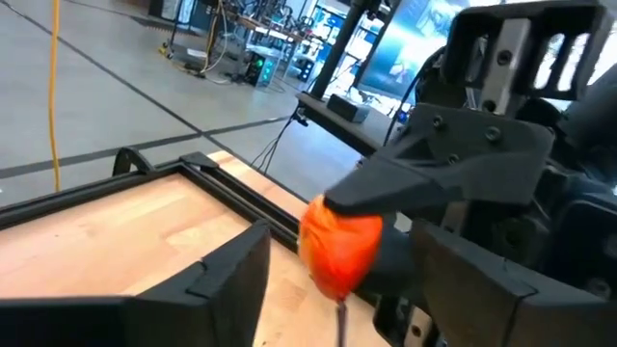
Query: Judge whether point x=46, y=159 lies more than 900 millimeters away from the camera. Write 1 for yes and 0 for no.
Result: 1
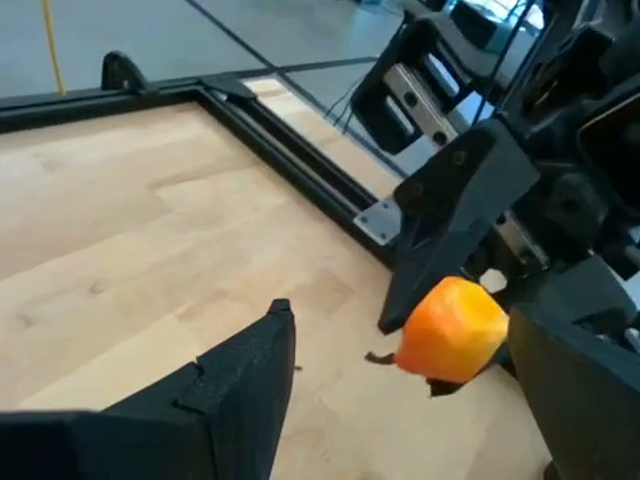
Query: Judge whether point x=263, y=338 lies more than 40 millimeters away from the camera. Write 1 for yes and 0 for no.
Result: 1
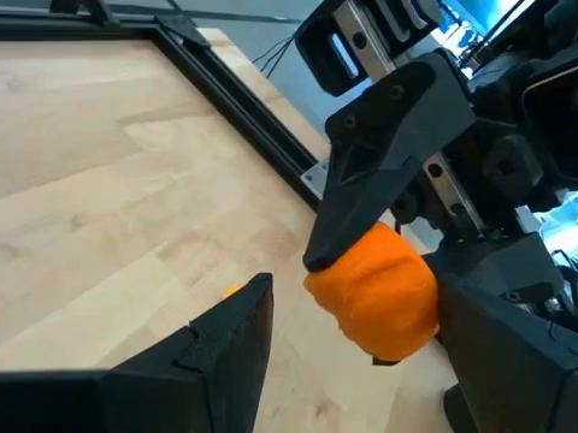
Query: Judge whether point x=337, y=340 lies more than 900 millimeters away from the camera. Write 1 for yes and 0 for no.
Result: 0
